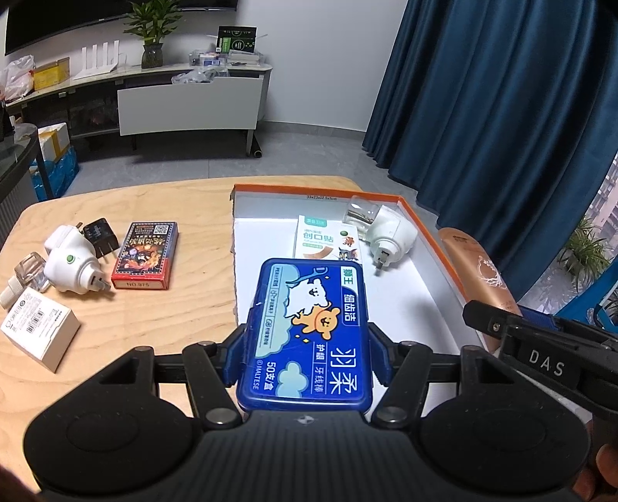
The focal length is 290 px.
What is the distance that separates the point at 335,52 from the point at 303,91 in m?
0.316

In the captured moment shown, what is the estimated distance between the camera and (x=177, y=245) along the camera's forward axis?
30.5 cm

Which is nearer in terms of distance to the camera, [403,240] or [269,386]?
[269,386]

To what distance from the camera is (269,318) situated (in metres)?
0.133

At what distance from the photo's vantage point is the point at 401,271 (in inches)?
13.47

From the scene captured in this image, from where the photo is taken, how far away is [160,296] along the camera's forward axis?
0.251 metres

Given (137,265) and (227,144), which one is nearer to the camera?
(137,265)

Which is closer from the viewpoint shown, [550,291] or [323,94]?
[550,291]

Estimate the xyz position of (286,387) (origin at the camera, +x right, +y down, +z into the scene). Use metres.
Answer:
(-0.009, 0.055, 0.108)

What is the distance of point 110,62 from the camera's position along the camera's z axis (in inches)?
38.67

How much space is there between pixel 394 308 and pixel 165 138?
5.068 feet

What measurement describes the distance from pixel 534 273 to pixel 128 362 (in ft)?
3.513

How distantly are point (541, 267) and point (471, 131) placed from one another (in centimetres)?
63.6

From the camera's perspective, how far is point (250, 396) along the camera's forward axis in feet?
0.344

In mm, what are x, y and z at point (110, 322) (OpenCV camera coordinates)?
(-183, 64, 215)

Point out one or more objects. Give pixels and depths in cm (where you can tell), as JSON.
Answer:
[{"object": "wooden table", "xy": [154, 309], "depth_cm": 23.9}, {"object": "orange-rimmed white tray", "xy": [425, 234], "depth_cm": 33.8}, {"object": "white carton", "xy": [38, 332]}, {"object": "clear bottle", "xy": [26, 274]}, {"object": "teal-and-white plaster box", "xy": [324, 239], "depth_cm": 30.4}, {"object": "blue floss-pick box", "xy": [309, 325], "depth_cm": 13.1}]

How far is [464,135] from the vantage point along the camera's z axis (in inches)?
41.60

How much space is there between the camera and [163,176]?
1106 millimetres
